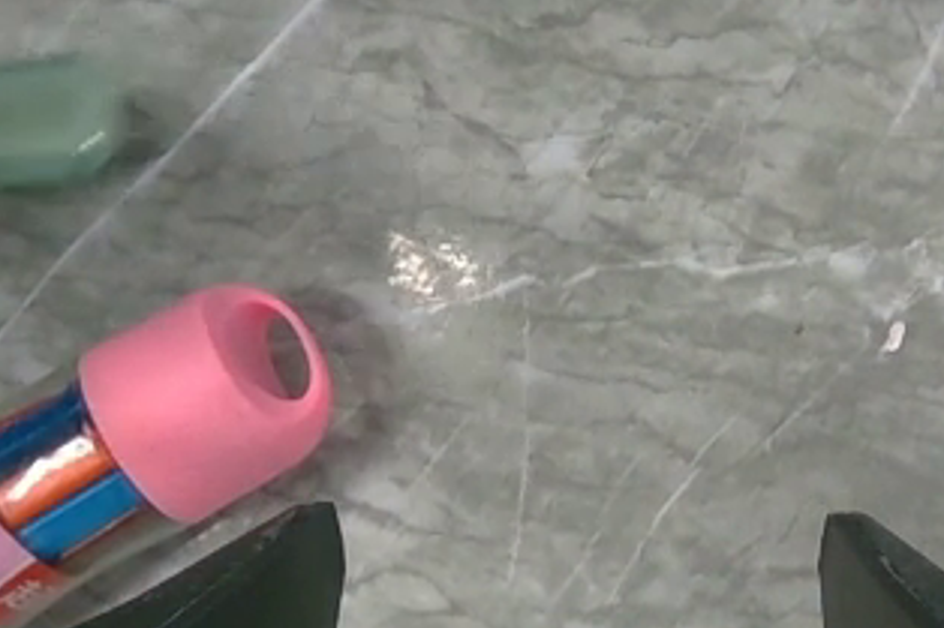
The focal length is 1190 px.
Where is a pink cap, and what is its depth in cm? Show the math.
Position in the image: (187, 404)
Endpoints: (166, 311), (260, 486)
Size in the image = sqrt((260 - 166)^2 + (486 - 311)^2) = 199 px
Physical size: about 4.0 cm
Distance from the camera = focal length * physical size / size in the image = 1190 * 4.0 / 199 = 23.9 cm
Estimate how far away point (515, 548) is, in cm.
26.6
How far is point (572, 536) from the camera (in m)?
0.266
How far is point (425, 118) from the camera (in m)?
0.276
